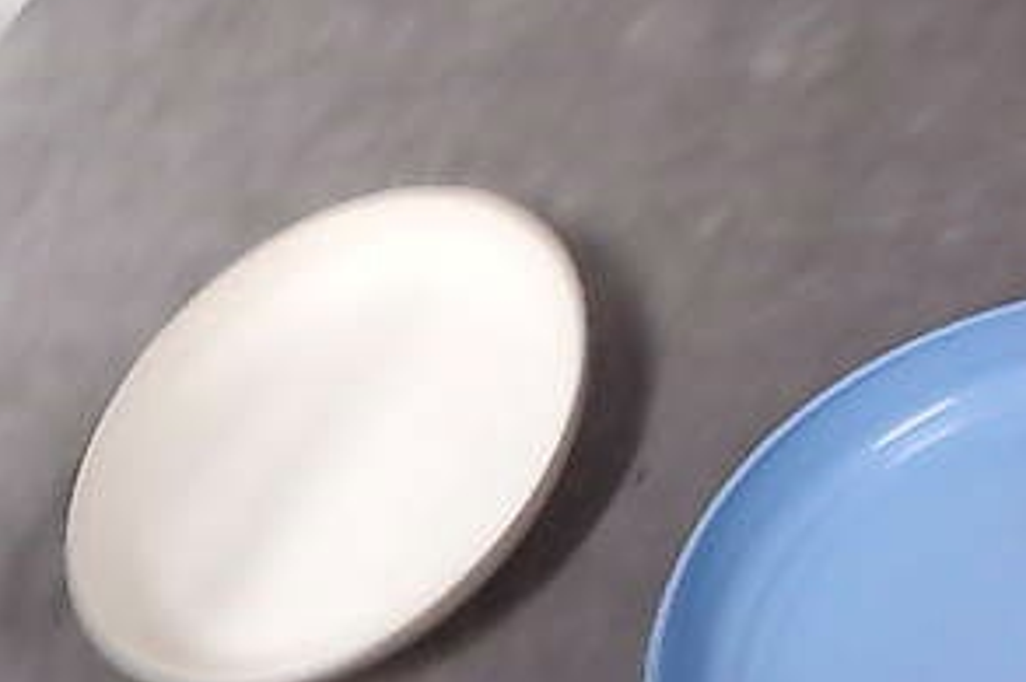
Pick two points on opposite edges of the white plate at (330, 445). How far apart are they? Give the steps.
Real size ≈ 19.8 cm
Edges: (115, 661), (548, 228)
Size in pixels = sqrt((548 - 115)^2 + (661 - 228)^2) = 612 px
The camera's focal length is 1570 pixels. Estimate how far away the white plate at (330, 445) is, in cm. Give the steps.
Depth = focal length * real size / size in pixels = 1570 * 19.8 / 612 = 50.8 cm
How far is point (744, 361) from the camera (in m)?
0.466
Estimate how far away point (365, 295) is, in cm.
57.1
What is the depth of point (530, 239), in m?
0.511
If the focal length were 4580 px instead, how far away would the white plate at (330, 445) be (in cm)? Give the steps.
Depth = focal length * real size / size in pixels = 4580 * 19.8 / 612 = 148.2 cm
